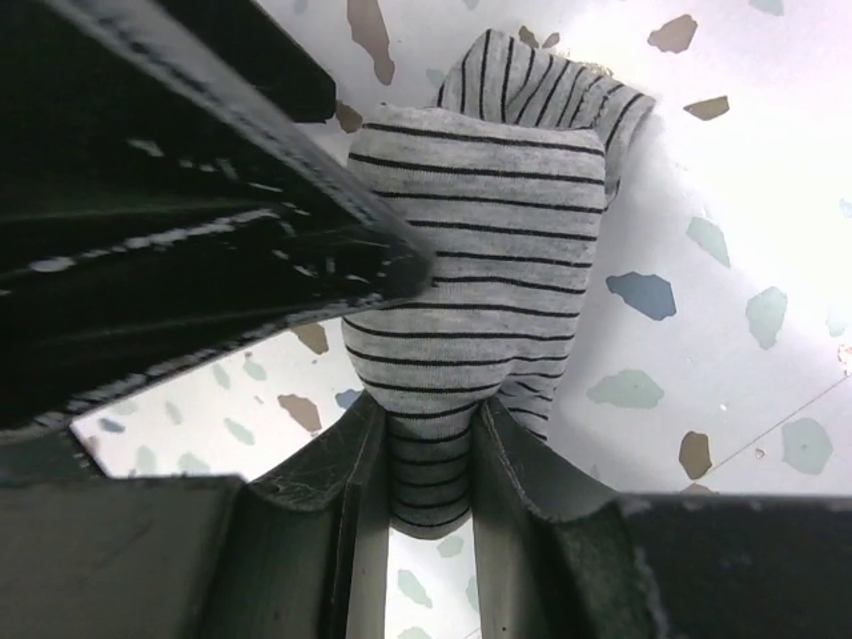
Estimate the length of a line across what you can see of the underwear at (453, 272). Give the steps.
Physical size ~ 11.1 cm
Edge pixels: (391, 467), (527, 45)
Apparent size = sqrt((527 - 391)**2 + (467 - 45)**2) = 443 px
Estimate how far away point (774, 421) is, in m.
0.14
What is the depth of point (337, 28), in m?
0.17
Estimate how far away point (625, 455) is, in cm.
15.4
